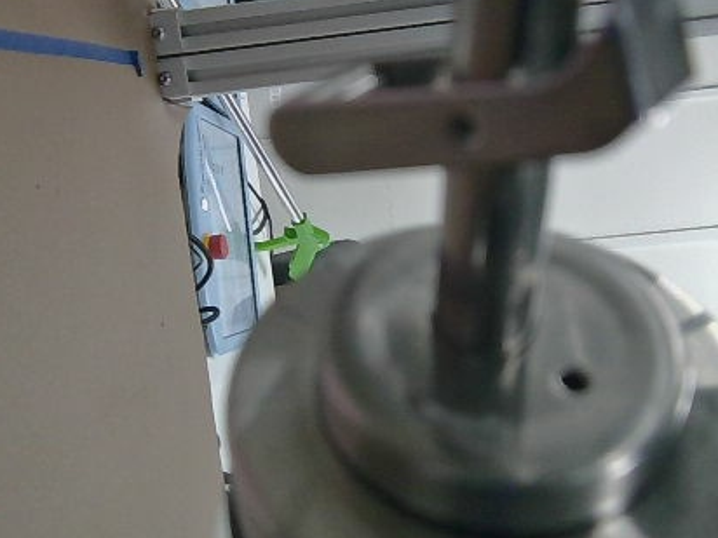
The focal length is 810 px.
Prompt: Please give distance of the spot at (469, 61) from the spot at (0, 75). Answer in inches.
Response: The distance separating the spot at (469, 61) and the spot at (0, 75) is roughly 13.5 in.

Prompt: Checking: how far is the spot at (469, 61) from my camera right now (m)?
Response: The spot at (469, 61) sits 0.111 m from the camera.

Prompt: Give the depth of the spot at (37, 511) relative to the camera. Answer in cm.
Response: Seen from the camera, the spot at (37, 511) lies at a depth of 39.3 cm.

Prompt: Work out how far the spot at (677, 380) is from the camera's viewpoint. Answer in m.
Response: The camera is separated from the spot at (677, 380) by 0.130 m.

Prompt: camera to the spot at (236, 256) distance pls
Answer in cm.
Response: The camera is separated from the spot at (236, 256) by 103.5 cm.

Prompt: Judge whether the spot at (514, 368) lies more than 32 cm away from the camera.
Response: no

